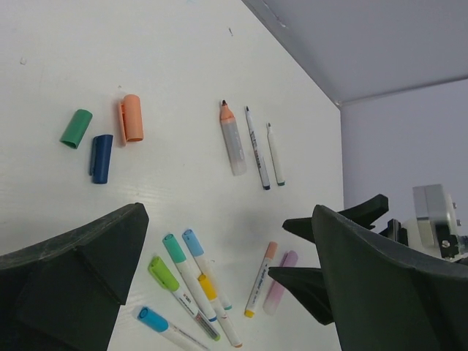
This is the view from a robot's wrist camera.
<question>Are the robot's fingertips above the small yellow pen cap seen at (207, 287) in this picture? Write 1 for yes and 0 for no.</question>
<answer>1</answer>
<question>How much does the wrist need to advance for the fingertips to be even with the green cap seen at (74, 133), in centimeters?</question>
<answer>8 cm</answer>
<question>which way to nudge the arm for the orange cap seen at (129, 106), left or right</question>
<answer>left</answer>
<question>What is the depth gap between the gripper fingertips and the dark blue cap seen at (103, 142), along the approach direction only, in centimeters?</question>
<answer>9 cm</answer>
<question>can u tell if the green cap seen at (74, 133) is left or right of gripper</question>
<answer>left</answer>
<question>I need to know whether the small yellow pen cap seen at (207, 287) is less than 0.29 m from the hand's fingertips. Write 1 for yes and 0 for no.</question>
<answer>1</answer>
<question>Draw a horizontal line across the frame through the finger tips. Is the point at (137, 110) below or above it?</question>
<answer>above</answer>
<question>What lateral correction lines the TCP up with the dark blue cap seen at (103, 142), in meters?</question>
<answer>left: 0.11 m</answer>
